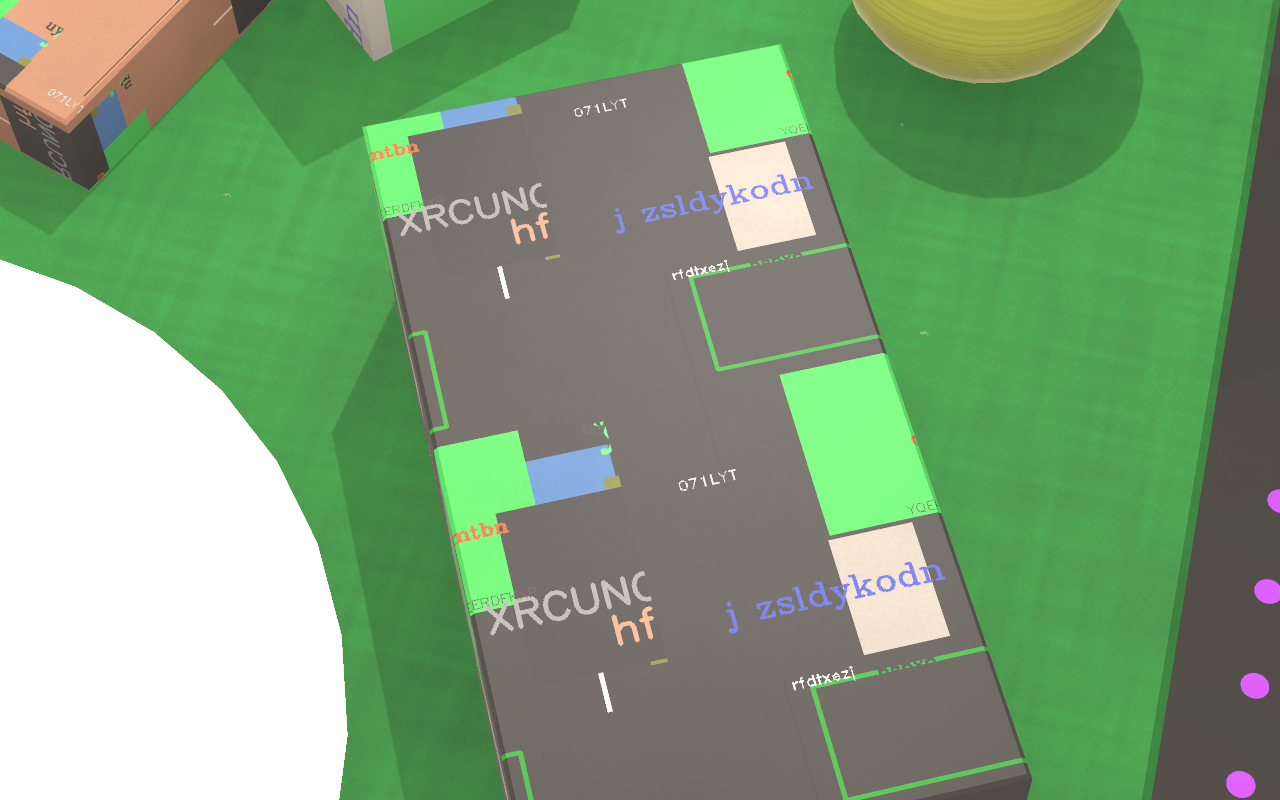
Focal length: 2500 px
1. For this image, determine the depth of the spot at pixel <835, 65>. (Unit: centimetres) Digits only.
59
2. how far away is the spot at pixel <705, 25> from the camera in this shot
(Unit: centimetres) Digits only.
60
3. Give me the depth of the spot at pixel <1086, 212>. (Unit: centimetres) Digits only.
57
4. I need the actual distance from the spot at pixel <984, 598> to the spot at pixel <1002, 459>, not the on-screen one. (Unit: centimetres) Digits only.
3
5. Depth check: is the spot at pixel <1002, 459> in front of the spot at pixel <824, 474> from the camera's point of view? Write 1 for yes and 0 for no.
0
